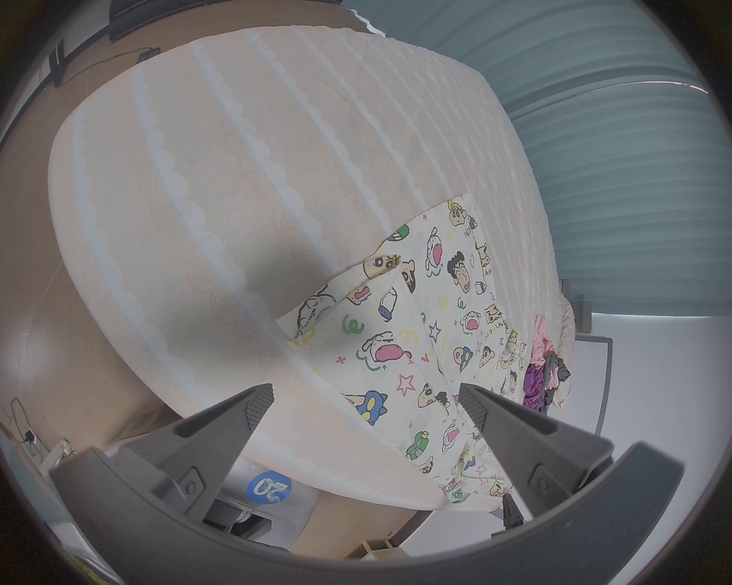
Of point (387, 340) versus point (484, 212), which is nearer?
point (387, 340)

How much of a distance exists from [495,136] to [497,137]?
0.073ft

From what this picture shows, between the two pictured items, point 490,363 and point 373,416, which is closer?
point 373,416

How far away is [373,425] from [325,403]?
0.208ft

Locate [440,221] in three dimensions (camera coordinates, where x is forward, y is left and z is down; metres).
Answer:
(0.257, -0.106, -0.100)

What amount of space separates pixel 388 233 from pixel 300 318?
131 millimetres

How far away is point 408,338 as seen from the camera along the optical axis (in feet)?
0.67

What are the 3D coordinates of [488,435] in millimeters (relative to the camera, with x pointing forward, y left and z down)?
(63, -52, 60)

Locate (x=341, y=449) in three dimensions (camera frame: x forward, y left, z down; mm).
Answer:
(176, 24, 167)

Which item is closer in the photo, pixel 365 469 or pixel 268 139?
pixel 268 139

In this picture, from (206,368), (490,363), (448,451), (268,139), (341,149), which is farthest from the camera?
(490,363)

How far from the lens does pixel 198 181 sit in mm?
114

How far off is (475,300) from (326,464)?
316 millimetres

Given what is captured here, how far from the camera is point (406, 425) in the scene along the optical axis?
209 mm

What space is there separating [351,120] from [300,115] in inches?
2.52

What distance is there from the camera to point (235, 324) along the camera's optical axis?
132 millimetres

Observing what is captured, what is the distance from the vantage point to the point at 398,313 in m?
0.20

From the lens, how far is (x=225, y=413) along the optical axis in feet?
0.18

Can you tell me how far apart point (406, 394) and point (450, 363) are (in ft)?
0.32

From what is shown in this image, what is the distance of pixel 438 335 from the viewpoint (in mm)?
252

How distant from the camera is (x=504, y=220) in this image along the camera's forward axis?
1.338 ft

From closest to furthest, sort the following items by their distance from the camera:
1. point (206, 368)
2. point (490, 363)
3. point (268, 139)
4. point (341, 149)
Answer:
1. point (206, 368)
2. point (268, 139)
3. point (341, 149)
4. point (490, 363)

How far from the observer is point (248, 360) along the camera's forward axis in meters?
0.14
